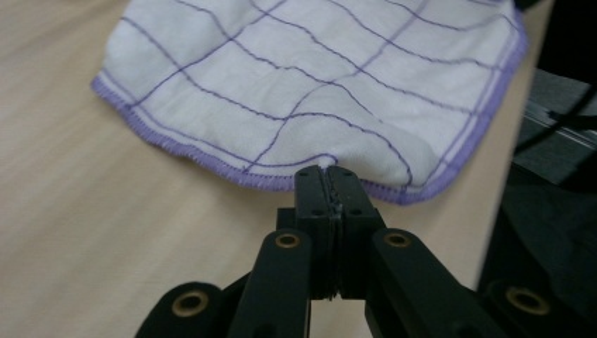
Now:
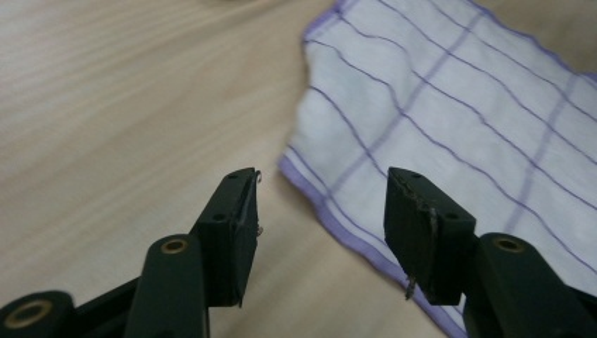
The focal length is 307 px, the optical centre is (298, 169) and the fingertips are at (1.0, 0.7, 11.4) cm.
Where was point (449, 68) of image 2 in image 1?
[294, 1]
